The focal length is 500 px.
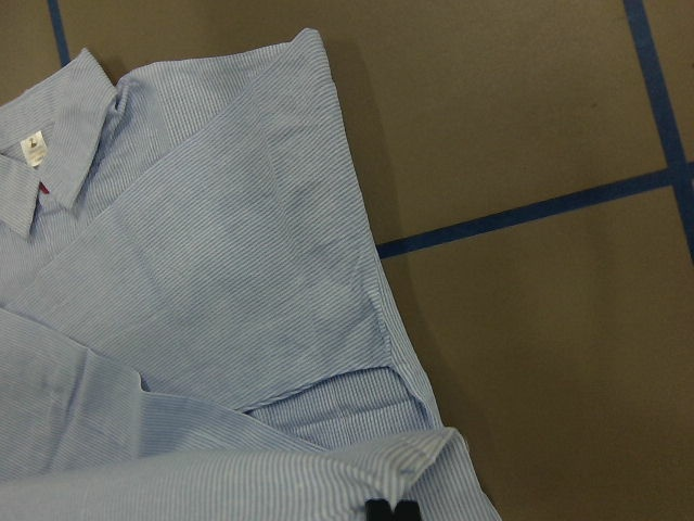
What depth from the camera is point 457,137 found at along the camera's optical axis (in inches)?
12.49

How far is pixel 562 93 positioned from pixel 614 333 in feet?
0.479

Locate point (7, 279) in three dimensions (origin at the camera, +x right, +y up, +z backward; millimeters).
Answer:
(-289, -17, -424)

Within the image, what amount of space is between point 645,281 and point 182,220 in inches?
12.16

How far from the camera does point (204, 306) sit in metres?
0.365

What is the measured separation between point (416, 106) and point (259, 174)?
0.116 m

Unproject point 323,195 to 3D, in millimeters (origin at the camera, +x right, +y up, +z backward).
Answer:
(-16, 42, -335)

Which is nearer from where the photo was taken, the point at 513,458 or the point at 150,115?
the point at 513,458

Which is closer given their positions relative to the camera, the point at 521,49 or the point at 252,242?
the point at 521,49

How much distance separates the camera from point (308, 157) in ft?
1.108

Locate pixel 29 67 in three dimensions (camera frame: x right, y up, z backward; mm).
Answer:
(-266, 159, -417)

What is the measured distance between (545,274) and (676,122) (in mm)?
111

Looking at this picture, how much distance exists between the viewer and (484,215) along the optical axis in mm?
314

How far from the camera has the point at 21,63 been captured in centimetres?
41.9

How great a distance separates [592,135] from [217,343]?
282mm

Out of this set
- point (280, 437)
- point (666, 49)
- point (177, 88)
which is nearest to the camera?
point (666, 49)

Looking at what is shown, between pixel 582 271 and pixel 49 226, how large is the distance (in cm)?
40.2

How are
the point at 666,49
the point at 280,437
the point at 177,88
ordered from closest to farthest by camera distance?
the point at 666,49, the point at 280,437, the point at 177,88

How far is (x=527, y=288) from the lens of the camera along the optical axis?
0.308m

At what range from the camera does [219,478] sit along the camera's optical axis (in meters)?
0.206

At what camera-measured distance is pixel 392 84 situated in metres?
0.327

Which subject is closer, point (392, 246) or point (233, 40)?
point (392, 246)

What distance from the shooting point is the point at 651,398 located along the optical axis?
0.291m
